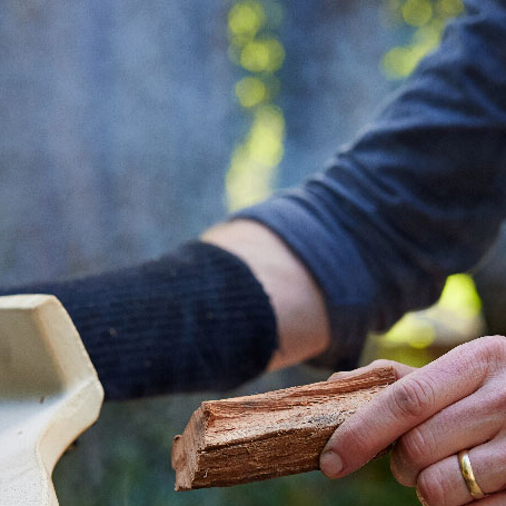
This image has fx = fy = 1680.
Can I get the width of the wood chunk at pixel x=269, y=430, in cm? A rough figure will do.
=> 4 centimeters
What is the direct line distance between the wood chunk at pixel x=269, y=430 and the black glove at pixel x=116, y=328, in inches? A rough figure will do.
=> 9 inches
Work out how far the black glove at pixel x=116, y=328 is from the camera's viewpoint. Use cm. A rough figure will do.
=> 99 centimeters
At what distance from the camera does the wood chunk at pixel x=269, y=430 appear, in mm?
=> 798 millimeters
